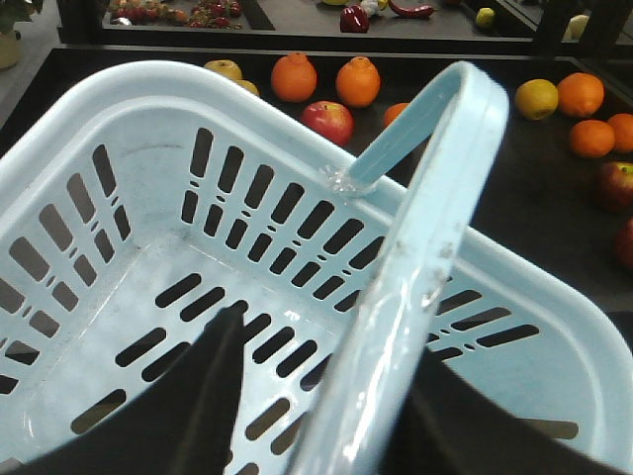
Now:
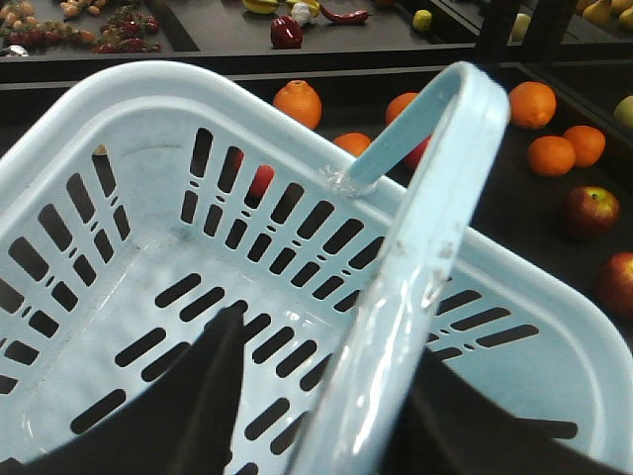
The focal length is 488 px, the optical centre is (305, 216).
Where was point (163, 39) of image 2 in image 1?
[244, 20]
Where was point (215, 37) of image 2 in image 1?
[289, 22]
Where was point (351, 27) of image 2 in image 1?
[416, 20]
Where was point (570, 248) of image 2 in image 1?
[597, 217]
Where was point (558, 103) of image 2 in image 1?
[606, 93]
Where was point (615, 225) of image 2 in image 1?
out of view
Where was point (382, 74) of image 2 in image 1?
[439, 58]
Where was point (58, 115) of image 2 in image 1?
moved
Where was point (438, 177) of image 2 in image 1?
moved
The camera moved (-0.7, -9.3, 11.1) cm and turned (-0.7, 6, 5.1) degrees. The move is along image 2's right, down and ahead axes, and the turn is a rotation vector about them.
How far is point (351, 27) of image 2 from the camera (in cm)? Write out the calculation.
In image 1: (416, 20)
Lens distortion: small
Without the rotation = (416, 20) rotated by (0.7, -6, -5.1) degrees = (346, 10)
Disparity in y = 10 − 27 = -17 px
Pixels from centre = 10 − 216 = -206 px
Depth = (focal length × move down − pixels from centre × move ahead) ÷ disparity = (488 × (-9.3) − (-206) × 11.1) ÷ (-17) = (-4538.4 − (-2286.6)) ÷ (-17) = -2251.8 ÷ (-17) = 132.5 cm
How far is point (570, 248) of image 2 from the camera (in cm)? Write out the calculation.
In image 1: (597, 217)
Lens distortion: small
Without the rotation = (597, 217) rotated by (0.7, -6, -5.1) degrees = (530, 189)
Disparity in y = 189 − 248 = -59 px
Pixels from centre = 189 − 216 = -27 px
Depth = (focal length × move down − pixels from centre × move ahead) ÷ disparity = (488 × (-9.3) − (-27) × 11.1) ÷ (-59) = (-4538.4 − (-299.7)) ÷ (-59) = -4238.7 ÷ (-59) = 71.8 cm
